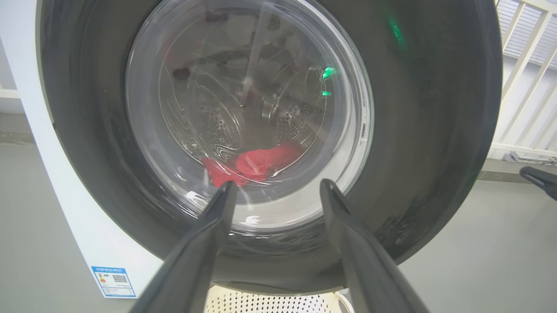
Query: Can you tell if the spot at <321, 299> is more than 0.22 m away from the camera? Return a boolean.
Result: True
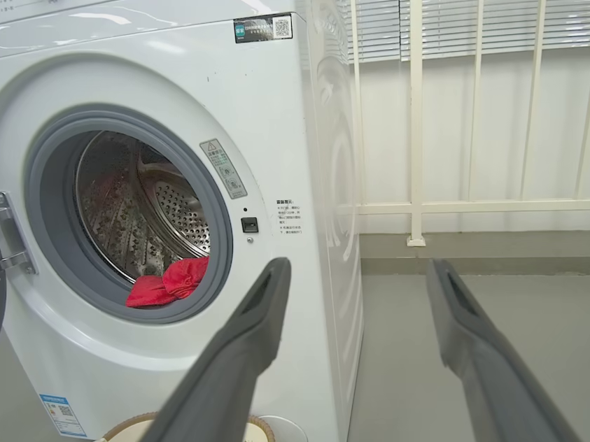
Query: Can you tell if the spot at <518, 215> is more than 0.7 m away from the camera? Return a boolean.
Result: True
